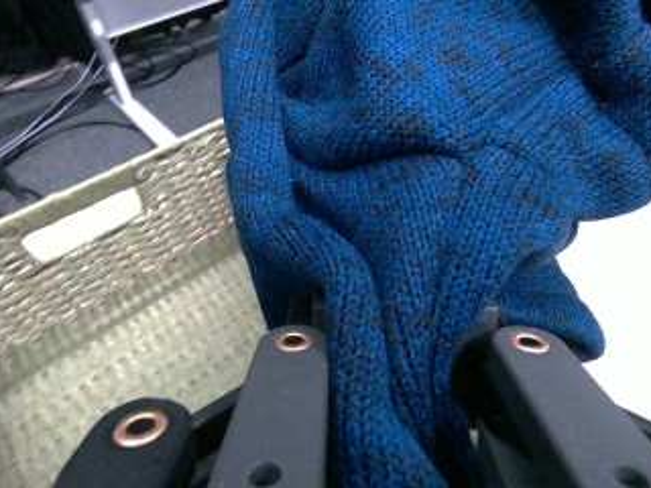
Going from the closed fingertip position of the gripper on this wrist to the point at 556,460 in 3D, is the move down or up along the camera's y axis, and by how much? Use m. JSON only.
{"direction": "down", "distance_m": 0.018}

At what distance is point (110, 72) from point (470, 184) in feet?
5.847

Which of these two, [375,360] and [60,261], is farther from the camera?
[60,261]

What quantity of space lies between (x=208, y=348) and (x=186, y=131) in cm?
142.4

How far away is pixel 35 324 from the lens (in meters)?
0.361

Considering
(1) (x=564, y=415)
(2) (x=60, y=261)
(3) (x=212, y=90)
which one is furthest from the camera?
(3) (x=212, y=90)

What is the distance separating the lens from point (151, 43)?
1.992m

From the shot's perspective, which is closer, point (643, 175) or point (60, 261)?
point (643, 175)

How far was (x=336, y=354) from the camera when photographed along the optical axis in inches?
2.85

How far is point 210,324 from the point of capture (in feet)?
1.218

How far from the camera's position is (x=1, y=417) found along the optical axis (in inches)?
12.98

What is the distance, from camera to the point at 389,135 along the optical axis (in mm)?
88

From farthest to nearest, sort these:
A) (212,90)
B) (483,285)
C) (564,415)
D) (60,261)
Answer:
(212,90), (60,261), (483,285), (564,415)

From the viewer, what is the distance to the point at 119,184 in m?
0.328

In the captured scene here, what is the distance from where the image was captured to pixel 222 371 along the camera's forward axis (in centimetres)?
34.6

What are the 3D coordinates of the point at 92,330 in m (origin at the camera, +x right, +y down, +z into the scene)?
(-0.191, 0.071, 0.371)

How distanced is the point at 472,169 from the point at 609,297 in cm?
37.5

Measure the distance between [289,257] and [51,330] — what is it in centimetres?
36.5

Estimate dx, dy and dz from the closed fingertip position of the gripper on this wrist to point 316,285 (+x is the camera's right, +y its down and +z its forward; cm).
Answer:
(-1.7, 0.0, -2.9)

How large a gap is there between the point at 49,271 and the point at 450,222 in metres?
0.345

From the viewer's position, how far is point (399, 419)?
73 millimetres

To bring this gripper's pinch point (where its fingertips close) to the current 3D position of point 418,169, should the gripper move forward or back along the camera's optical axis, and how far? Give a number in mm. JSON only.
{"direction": "back", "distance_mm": 26}

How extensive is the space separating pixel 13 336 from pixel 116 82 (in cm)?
149.7

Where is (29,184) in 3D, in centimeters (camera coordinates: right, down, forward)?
(-96.7, -19.7, 148.5)

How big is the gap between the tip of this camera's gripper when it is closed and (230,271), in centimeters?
30.6

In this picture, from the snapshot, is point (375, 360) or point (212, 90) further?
point (212, 90)

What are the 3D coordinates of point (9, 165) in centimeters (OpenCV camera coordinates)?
(-107.0, -26.6, 153.9)
